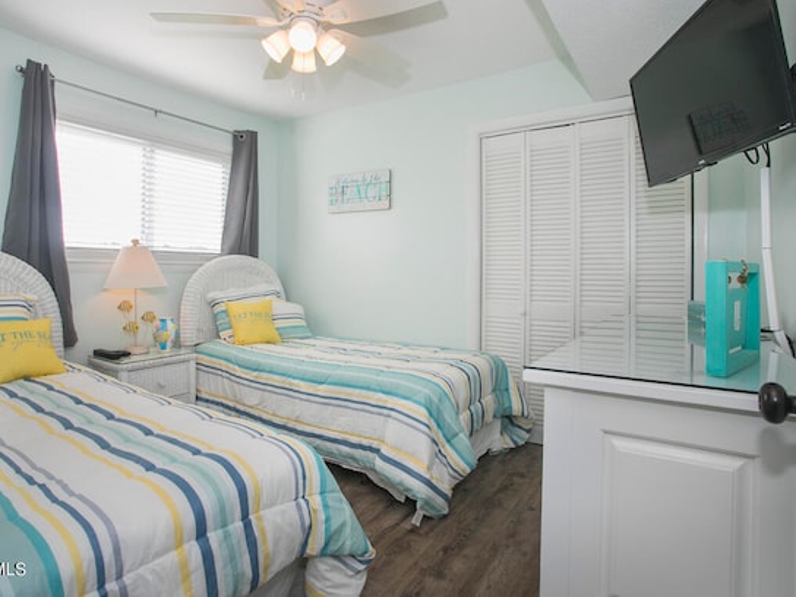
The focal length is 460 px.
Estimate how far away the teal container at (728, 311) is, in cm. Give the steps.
Opposite edges: (732, 261), (732, 375)
Real span ≈ 26.2 cm
Apparent span = 375 - 261 = 114 px
Distance from the camera = focal length · real span / apparent span = 460 · 26.2 / 114 = 105.7 cm
